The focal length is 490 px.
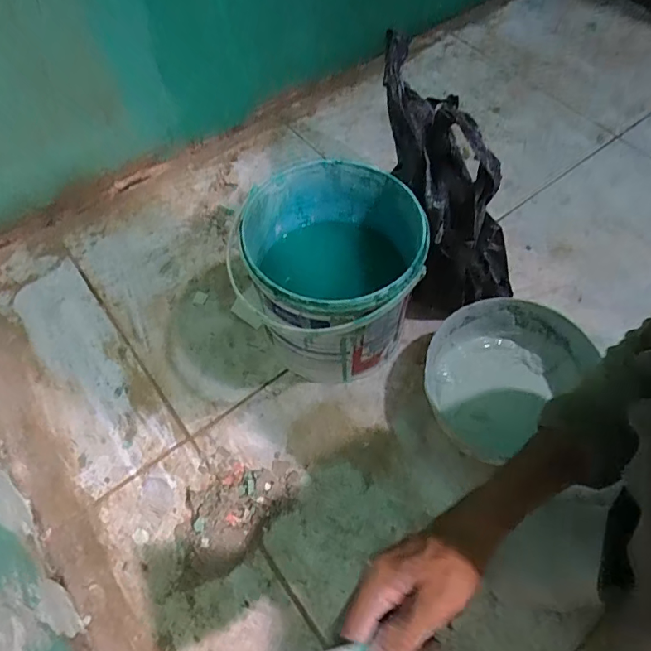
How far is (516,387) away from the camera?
578mm

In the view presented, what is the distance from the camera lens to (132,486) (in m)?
0.533

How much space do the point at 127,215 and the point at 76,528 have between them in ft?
1.441

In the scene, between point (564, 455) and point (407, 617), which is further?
point (564, 455)

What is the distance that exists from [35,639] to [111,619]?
82 millimetres

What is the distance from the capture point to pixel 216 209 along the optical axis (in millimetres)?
728

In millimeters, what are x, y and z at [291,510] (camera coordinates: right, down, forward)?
(-36, 196, 516)

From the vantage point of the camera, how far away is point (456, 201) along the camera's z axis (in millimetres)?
522

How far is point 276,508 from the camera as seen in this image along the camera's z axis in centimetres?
51.4

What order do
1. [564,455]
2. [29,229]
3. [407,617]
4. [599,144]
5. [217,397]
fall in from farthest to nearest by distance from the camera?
[599,144], [29,229], [217,397], [564,455], [407,617]

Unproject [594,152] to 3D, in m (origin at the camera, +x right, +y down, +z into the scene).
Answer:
(0.433, -0.278, 0.783)

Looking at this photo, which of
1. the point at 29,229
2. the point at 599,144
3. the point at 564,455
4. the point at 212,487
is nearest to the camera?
the point at 564,455

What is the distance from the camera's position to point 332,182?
545mm

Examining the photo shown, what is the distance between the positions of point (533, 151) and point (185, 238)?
0.555 metres

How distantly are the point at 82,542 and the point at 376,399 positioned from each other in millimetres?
350

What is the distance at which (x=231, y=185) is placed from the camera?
0.751m

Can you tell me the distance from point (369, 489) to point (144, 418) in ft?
0.897

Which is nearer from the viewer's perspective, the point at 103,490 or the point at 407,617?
the point at 407,617

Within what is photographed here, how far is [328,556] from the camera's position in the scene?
0.497 m

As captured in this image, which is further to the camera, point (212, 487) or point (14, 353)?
point (14, 353)

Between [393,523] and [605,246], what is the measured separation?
0.491 metres

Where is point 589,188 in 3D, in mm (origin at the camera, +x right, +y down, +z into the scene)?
(429, -223, 790)

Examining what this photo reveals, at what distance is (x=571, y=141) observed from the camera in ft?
2.536
